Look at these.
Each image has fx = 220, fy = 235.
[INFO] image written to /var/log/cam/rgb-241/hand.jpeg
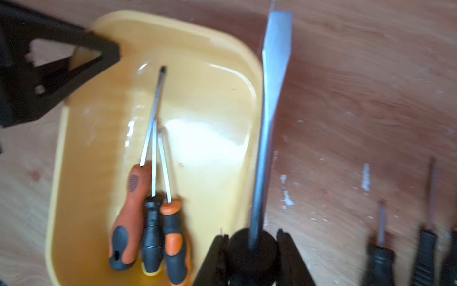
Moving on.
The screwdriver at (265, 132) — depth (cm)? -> about 7.5 cm
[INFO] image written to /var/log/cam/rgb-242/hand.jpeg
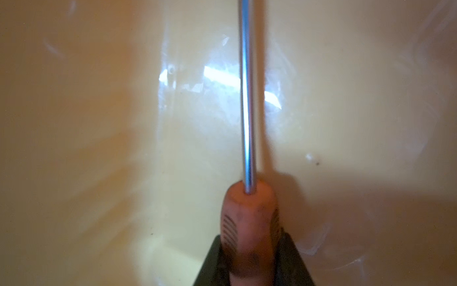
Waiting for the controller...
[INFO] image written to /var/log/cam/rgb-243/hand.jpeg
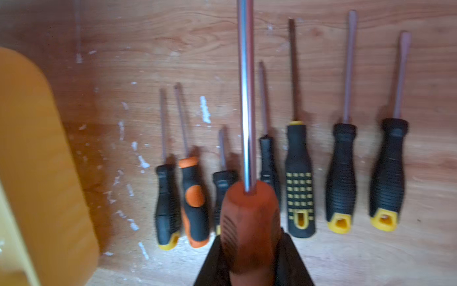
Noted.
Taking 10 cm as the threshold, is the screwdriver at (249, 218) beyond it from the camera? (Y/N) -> N
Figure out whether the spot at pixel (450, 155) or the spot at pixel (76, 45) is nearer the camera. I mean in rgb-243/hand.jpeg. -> the spot at pixel (450, 155)
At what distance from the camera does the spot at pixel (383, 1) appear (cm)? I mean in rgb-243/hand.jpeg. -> about 18.1 cm
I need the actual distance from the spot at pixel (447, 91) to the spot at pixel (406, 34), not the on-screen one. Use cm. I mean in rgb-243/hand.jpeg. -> about 5.8 cm
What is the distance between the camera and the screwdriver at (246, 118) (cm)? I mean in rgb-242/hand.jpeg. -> about 7.8 cm
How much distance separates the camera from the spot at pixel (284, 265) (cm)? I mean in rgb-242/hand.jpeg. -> about 7.7 cm
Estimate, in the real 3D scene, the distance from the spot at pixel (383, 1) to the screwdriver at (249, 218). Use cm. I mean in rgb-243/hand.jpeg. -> about 22.5 cm
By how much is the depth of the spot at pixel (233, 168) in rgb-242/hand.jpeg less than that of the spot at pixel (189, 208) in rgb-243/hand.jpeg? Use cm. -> 13.5 cm
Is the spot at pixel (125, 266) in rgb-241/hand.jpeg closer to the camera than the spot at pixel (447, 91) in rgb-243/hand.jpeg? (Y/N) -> N
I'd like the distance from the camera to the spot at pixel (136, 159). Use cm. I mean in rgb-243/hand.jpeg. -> about 26.5 cm
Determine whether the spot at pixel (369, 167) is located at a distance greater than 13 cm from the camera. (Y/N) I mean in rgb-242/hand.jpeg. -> N
